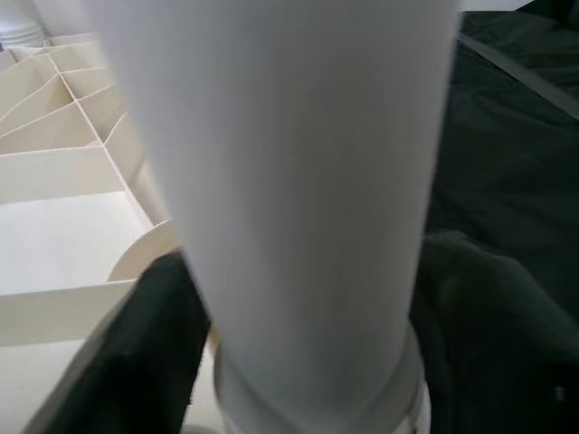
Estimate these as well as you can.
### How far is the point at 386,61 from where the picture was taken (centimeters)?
4.1 cm

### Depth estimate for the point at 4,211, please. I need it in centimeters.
26.4 cm

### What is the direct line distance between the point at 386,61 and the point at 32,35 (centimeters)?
56.1 cm

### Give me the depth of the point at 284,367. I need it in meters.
0.061 m

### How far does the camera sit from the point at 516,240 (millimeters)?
218 mm

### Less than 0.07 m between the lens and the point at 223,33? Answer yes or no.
Yes

